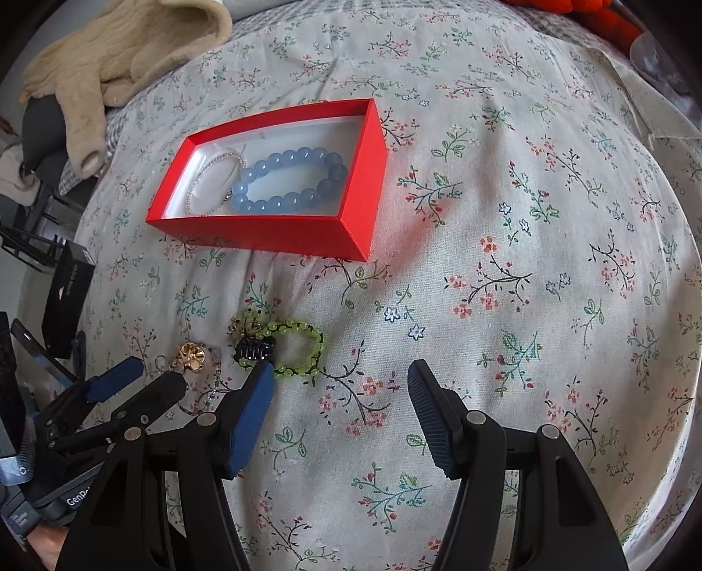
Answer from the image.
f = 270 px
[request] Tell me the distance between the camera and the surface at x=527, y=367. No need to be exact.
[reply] roughly 0.13 m
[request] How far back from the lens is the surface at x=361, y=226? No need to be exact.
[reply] roughly 0.15 m
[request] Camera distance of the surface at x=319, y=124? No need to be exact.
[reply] roughly 0.16 m
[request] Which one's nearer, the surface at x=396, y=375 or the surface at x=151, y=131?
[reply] the surface at x=396, y=375
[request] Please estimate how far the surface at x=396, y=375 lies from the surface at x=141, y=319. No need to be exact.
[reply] roughly 0.25 m
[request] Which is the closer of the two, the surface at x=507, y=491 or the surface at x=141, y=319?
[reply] the surface at x=507, y=491
